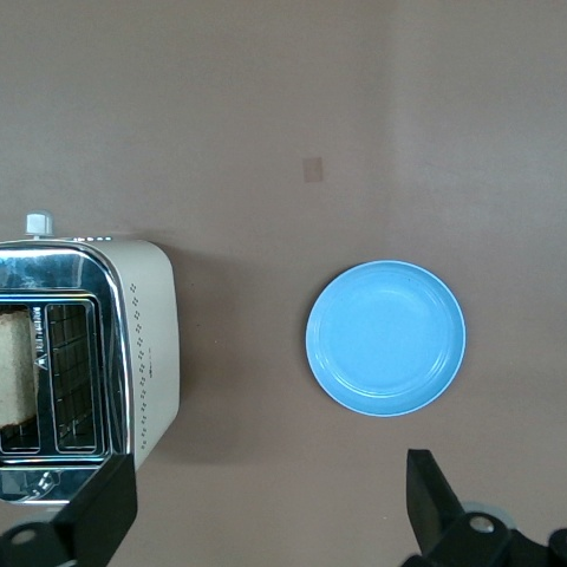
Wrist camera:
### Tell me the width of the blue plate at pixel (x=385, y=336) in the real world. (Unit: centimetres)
19.7 centimetres.

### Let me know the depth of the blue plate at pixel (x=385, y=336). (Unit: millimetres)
583 millimetres.

